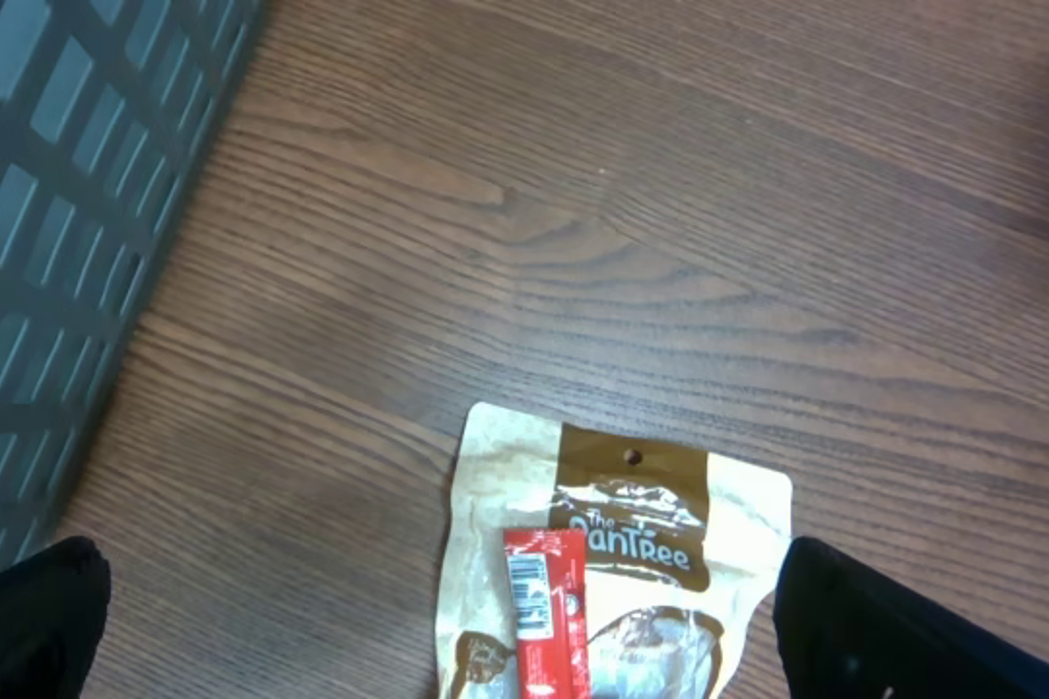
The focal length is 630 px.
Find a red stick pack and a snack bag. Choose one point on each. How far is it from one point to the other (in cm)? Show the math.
Red stick pack: pixel (542, 550), depth ~ 26.1 cm
Snack bag: pixel (682, 513), depth ~ 27.7 cm
Offset in the image plane ~ 6.5 cm
Depth offset = 27.7 - 26.1 = 1.6 cm
Straight-line distance = sqrt(offset in the image plane**2 + depth offset**2) = sqrt(6.5**2 + 1.6**2) = 6.7 cm
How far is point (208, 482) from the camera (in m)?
0.289
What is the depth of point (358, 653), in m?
0.283
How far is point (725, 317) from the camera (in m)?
0.307
